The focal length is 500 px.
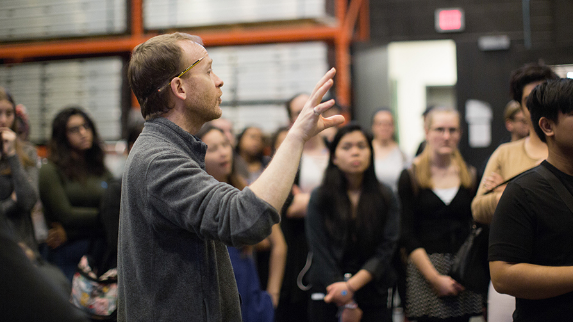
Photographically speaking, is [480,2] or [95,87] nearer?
[95,87]

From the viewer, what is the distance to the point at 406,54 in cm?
892

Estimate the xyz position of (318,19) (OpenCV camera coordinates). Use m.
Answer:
(0.35, -1.51, 5.35)

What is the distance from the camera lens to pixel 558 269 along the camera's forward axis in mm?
1704

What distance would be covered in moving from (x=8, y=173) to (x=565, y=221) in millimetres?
3091

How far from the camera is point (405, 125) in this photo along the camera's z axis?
9038mm

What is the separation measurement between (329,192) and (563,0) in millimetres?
2410

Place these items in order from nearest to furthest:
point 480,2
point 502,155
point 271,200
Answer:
point 271,200 < point 502,155 < point 480,2

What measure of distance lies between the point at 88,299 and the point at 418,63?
7.58 meters

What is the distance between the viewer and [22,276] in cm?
81

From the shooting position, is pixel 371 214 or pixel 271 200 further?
pixel 371 214

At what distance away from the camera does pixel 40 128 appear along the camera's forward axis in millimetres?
6077

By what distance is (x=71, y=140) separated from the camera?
3.67m

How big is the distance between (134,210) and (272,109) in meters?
4.17

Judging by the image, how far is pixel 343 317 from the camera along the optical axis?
280cm

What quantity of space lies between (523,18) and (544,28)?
0.31 meters

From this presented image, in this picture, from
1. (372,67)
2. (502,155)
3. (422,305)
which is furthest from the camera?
(372,67)

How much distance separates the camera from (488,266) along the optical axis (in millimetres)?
2414

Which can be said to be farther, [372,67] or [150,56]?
[372,67]

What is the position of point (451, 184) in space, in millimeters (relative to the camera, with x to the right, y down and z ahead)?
(1049, 151, 3174)

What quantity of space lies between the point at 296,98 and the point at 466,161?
2.76 m

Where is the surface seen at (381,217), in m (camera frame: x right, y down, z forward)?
(0.56, 0.34, 2.98)

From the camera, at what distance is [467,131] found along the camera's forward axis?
579cm
